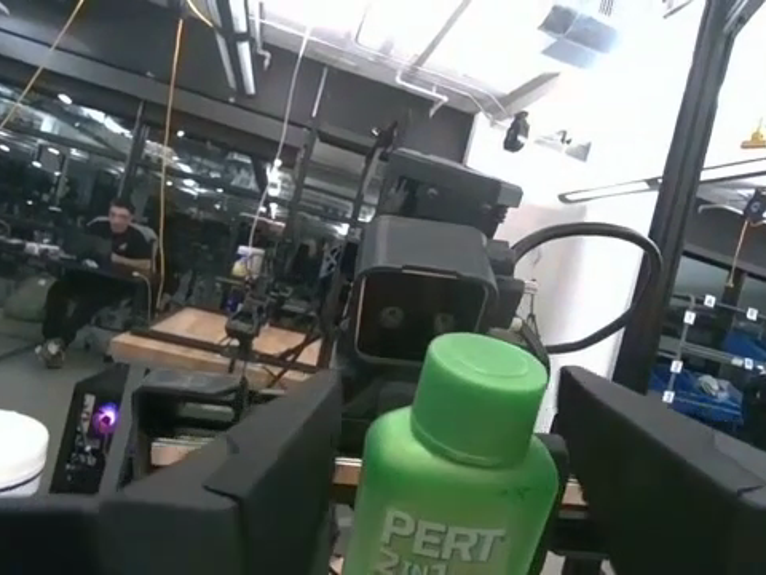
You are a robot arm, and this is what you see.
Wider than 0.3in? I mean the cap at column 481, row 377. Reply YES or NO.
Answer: YES
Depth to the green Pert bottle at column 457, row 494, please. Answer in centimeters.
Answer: 9cm
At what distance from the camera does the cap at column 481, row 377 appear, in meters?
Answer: 0.09m
